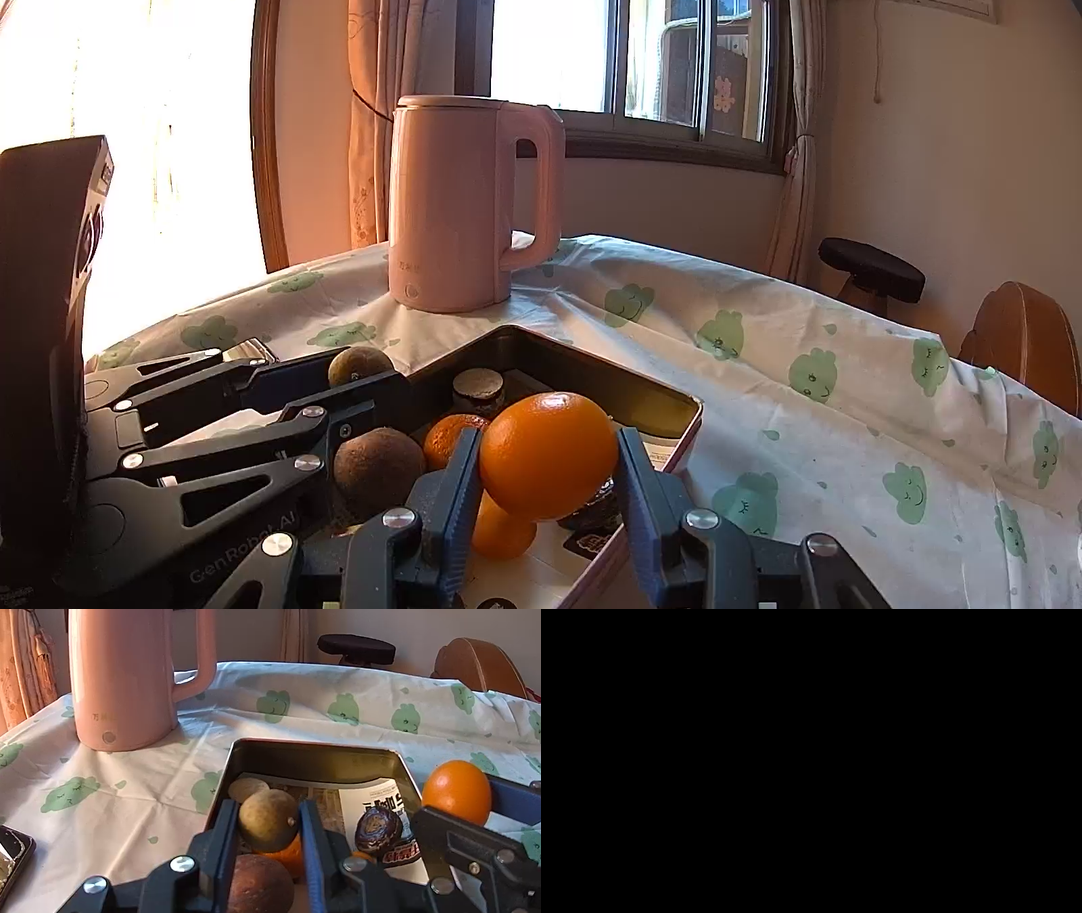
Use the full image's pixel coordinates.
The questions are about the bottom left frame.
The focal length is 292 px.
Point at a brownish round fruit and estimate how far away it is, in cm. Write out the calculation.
Pixel: (267, 820)
Edges: (269, 788), (269, 853)
Apparent size = 853 - 788 = 65 px
Actual size ~ 2.5 cm
Depth = focal length * actual size / apparent size = 292 * 2.5 / 65 = 11.2 cm
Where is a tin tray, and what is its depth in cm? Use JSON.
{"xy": [315, 754], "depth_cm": 25.8}
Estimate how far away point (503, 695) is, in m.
0.405
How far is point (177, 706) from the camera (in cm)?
40.7
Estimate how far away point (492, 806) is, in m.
0.112
